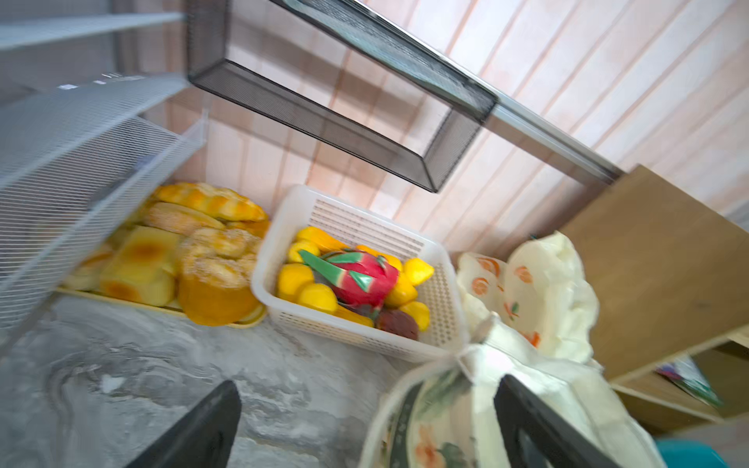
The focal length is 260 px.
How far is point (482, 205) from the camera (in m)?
0.587
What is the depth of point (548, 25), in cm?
39.1
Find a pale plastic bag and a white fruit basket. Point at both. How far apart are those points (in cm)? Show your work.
Pale plastic bag: at (542, 298), depth: about 42.0 cm
White fruit basket: at (352, 225), depth: about 55.3 cm
Offset across the image: about 33.3 cm
Depth offset = 55.3 - 42.0 = 13.3 cm
Straight-line distance = sqrt(offset across the image^2 + depth offset^2) = sqrt(33.3^2 + 13.3^2) = 35.9 cm
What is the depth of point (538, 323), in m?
0.407
